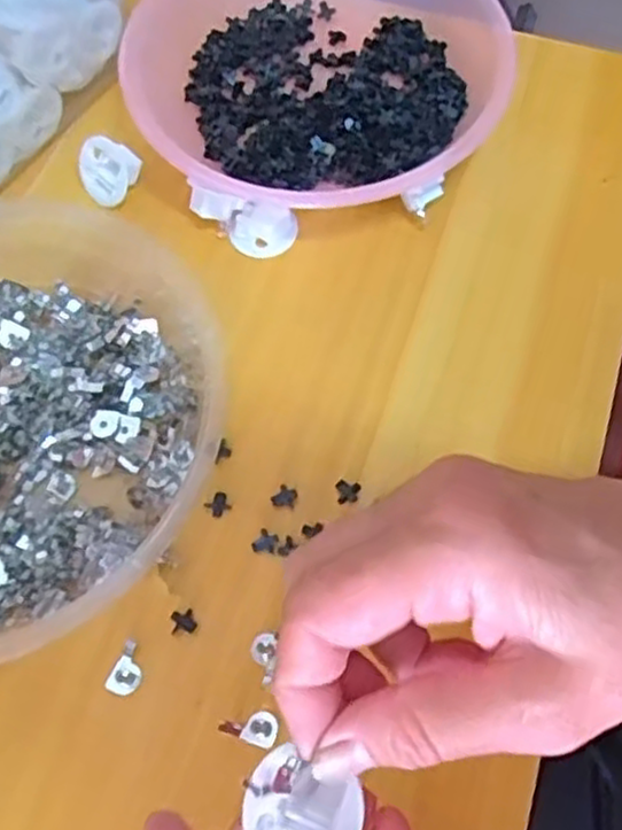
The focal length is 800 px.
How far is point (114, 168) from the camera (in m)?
0.384
